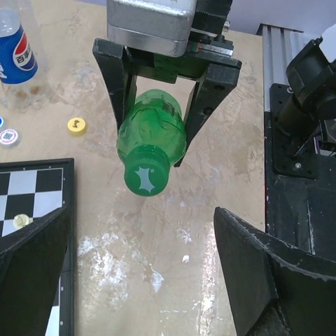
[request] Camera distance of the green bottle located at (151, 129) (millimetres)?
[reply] 210 millimetres
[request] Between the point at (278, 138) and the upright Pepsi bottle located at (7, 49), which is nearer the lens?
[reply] the upright Pepsi bottle located at (7, 49)
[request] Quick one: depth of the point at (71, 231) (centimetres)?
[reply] 34.0 centimetres
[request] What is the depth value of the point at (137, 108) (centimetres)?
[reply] 23.3 centimetres
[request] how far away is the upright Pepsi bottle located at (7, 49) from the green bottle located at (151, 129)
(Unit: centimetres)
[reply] 26.9 centimetres
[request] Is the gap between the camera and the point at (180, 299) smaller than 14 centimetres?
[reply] no
